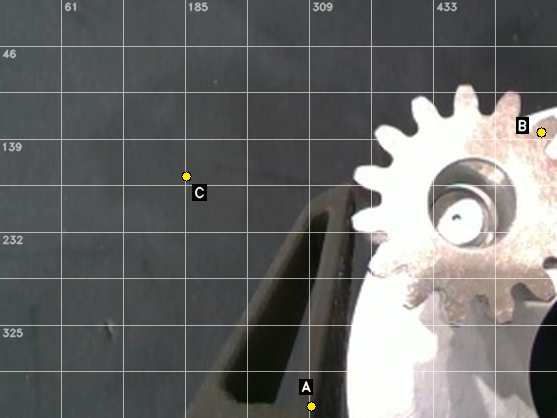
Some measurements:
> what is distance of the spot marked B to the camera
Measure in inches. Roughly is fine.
4 in
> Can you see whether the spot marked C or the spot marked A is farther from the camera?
The spot marked C
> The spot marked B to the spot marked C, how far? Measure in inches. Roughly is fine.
4 in
